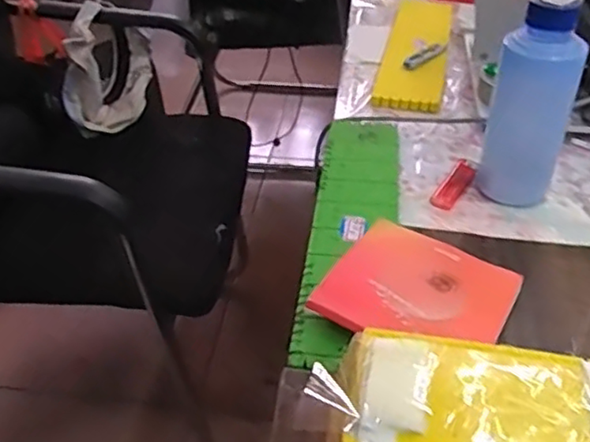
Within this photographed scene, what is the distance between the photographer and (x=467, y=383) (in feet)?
0.990

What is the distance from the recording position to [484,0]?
72.2 cm

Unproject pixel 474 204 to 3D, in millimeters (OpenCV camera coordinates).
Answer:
(166, -16, 582)

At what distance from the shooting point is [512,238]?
0.548 metres

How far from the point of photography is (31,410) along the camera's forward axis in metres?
1.148

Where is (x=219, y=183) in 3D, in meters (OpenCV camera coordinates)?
(-0.127, -0.063, 1.045)

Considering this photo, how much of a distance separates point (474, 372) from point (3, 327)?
1.376 m

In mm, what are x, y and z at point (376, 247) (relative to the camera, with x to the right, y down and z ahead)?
(63, 21, 487)

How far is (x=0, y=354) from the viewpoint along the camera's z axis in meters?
1.433

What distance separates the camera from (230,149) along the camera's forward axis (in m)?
1.089

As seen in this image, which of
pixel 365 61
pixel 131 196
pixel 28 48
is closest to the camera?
pixel 365 61

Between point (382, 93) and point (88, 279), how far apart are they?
474mm

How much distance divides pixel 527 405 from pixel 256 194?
4.640 feet

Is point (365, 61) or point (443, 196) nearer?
point (443, 196)

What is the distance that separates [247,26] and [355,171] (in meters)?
1.128

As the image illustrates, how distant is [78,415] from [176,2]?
38.10 inches

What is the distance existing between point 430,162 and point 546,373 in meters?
0.359

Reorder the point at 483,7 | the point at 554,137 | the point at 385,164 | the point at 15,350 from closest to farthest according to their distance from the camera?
the point at 554,137, the point at 385,164, the point at 483,7, the point at 15,350

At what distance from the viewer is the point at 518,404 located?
0.968 feet

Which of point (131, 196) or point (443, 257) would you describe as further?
point (131, 196)

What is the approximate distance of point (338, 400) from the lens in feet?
0.958

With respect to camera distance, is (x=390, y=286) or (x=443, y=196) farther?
(x=443, y=196)

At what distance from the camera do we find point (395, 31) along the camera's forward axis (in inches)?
34.96
